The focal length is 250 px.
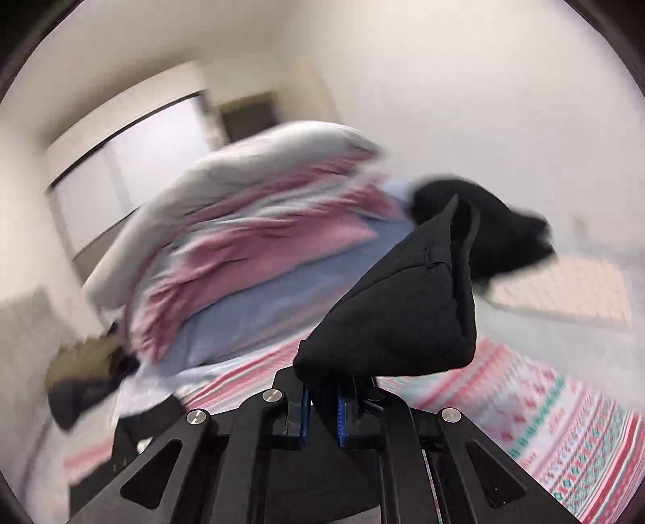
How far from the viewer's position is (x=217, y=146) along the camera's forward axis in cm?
171.8

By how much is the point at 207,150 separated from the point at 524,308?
2193 millimetres

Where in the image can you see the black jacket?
(403, 315)

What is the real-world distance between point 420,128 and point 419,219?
1.027 meters

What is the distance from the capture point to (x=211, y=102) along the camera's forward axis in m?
1.779

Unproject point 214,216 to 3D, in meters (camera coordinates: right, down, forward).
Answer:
(-0.259, -0.149, 0.536)

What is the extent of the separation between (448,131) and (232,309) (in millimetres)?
1327

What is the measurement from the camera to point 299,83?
6.012ft

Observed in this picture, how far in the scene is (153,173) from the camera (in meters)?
1.522

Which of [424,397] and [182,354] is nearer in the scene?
[424,397]

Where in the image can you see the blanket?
(544, 423)

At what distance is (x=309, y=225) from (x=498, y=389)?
49.9 centimetres

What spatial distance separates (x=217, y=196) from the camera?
0.526 m

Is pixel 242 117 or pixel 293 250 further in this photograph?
pixel 242 117

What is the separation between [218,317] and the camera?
1.871 feet

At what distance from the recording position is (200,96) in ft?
4.988

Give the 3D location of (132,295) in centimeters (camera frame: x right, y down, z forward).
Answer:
(-52.7, 4.4, 53.5)

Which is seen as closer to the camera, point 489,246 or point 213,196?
point 489,246

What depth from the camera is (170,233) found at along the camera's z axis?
515mm
